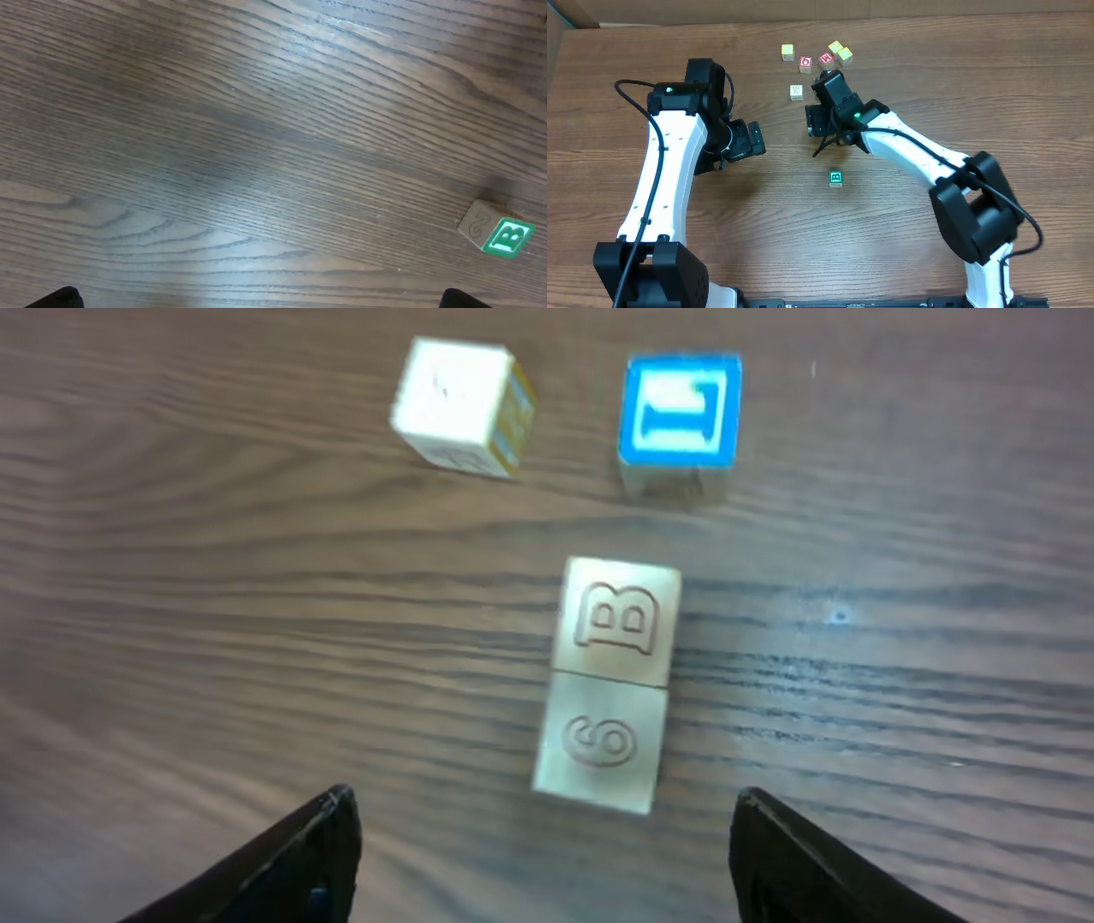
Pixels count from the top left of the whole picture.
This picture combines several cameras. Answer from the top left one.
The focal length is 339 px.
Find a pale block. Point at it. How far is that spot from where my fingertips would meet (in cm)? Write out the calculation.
Where the fingertips would meet: at (252, 307), depth ≈ 9.5 cm
Pale block: at (495, 229), depth ≈ 23.7 cm
Ahead = object depth - fingertip depth = 23.7 - 9.5 = 14.2 cm
Right of the fingertips ≈ 17.1 cm
Down from the fingertips ≈ -0.4 cm
Total distance = sqrt(ahead^2 + right^2 + down^2) = sqrt(14.2^2 + 17.1^2 + (-0.4)^2) = 22.2 cm
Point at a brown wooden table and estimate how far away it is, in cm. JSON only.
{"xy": [234, 156], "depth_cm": 23.6}
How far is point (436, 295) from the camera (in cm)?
30.1
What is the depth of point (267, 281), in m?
0.28
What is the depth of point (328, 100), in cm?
22.4
